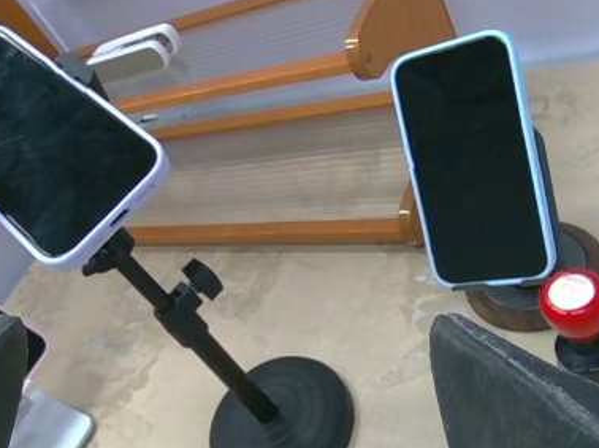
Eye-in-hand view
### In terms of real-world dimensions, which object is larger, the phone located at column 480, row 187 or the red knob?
The phone.

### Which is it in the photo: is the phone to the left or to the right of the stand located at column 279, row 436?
Right.

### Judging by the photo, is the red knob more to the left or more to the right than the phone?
Right.

